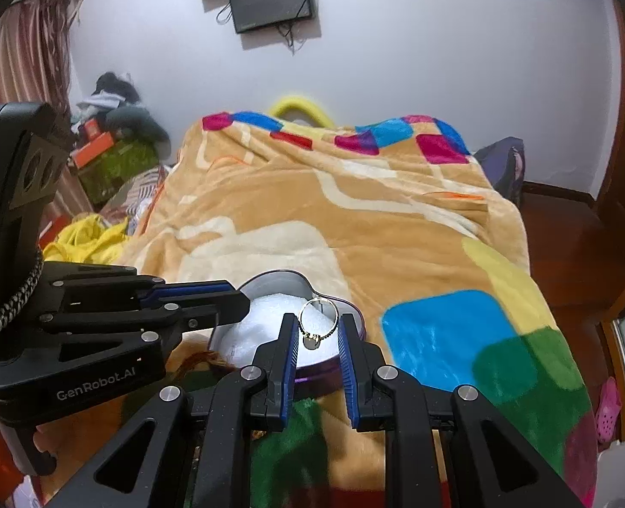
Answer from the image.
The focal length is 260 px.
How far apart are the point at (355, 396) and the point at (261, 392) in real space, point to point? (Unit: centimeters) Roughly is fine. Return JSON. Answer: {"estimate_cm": 3}
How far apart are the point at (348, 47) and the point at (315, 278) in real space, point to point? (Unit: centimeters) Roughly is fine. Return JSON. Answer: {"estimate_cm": 126}
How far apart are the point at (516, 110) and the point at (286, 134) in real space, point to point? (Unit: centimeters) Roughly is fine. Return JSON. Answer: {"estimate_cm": 128}
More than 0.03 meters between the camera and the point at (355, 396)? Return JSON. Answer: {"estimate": true}
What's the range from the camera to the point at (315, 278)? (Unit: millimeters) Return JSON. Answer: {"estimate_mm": 232}
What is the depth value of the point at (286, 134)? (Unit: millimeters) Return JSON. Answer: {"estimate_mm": 628}
